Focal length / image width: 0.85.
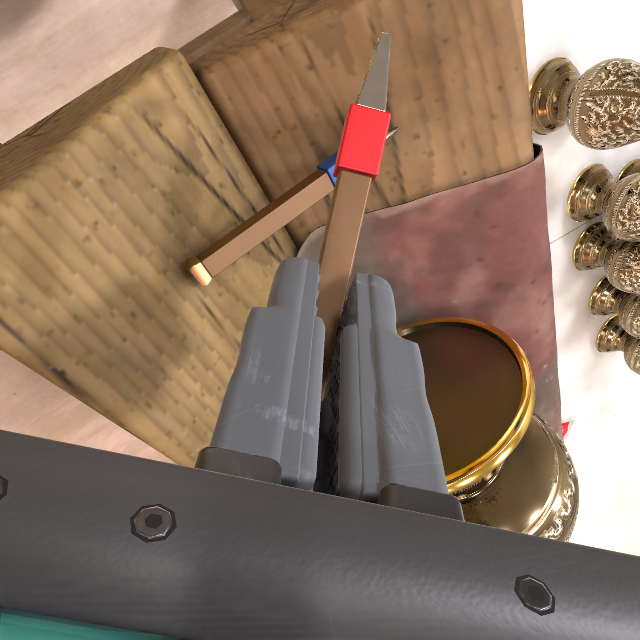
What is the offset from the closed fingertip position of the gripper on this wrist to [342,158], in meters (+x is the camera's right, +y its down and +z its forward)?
(0.005, -0.041, -0.004)

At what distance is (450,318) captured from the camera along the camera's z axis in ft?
0.98

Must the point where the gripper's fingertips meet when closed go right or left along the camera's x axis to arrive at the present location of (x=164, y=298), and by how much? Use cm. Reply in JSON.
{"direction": "left", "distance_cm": 6.6}

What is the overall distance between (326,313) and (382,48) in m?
0.08

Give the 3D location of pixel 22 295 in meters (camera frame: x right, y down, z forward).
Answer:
(-0.100, -0.008, 0.185)

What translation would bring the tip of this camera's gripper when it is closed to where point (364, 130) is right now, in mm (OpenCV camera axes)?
(11, -49, -3)

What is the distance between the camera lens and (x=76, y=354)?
19.9 cm

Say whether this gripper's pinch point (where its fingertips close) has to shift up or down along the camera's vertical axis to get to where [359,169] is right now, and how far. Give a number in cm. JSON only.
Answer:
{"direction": "up", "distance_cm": 3.8}

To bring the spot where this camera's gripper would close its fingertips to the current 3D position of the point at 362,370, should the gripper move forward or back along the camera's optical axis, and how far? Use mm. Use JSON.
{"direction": "back", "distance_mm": 45}

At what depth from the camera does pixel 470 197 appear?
10.65 inches

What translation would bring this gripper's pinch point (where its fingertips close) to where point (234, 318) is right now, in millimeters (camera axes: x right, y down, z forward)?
(-42, 2, 104)

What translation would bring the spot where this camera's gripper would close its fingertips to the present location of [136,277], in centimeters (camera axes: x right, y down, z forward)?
(-7.4, -1.4, 6.4)

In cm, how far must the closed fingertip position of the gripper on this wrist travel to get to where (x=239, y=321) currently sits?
11.4

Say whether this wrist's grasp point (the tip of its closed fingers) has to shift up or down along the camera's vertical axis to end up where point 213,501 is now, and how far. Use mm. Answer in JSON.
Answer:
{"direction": "down", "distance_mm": 23}

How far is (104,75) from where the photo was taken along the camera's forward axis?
0.49m

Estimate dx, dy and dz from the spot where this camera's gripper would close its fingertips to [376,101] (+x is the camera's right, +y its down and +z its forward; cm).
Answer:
(1.4, -5.8, -0.1)

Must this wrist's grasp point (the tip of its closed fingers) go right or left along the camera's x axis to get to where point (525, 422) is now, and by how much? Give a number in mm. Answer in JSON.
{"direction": "right", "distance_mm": 87}

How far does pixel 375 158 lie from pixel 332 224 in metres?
0.02

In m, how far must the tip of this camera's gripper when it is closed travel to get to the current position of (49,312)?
0.10
